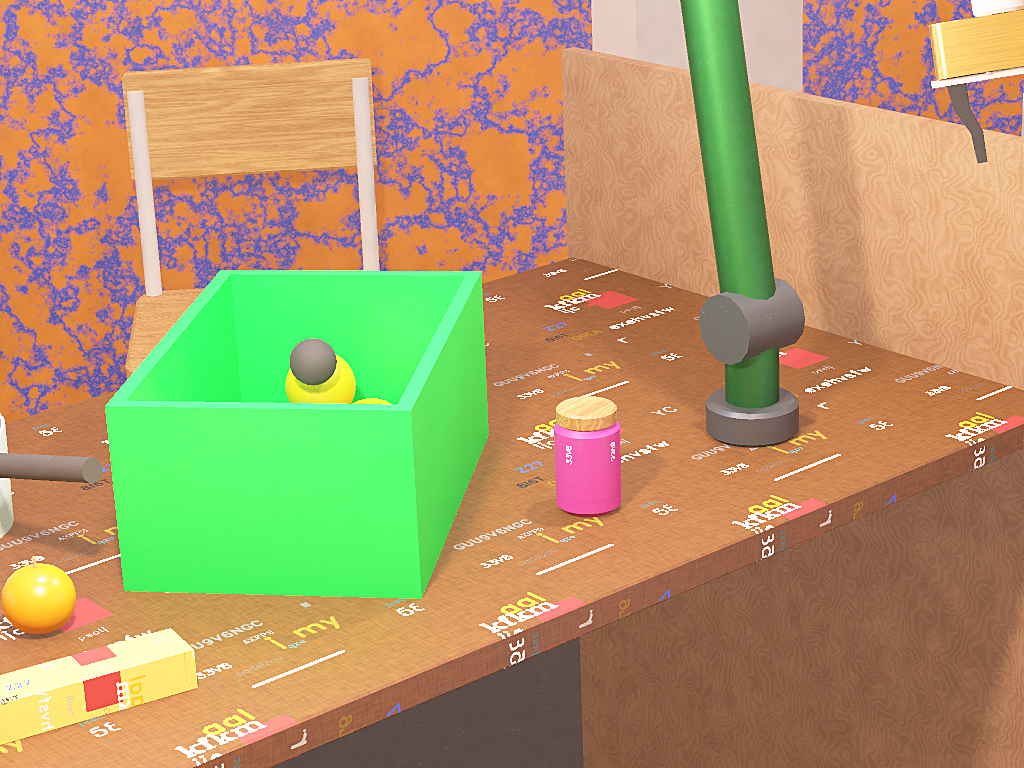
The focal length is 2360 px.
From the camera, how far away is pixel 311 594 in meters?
2.002

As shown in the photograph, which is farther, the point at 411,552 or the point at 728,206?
the point at 728,206

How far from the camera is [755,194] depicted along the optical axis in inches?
88.05

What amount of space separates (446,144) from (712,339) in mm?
2150

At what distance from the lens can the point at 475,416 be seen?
2.258m

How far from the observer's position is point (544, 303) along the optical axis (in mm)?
2728

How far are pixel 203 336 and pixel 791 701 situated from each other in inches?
37.45

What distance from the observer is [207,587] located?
2014mm

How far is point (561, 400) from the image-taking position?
7.956 feet

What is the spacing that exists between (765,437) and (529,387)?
30.0 cm

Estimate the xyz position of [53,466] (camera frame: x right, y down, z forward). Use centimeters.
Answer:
(-38.9, 7.0, 199.9)

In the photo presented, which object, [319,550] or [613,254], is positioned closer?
[319,550]

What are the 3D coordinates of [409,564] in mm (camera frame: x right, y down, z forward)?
(-86, 152, 1979)

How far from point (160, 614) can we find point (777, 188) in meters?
0.947

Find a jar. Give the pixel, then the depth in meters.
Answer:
[587, 457], 2.111 meters

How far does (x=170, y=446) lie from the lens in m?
1.972

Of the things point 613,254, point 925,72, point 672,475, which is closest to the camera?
point 672,475

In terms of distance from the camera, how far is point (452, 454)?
83.94 inches
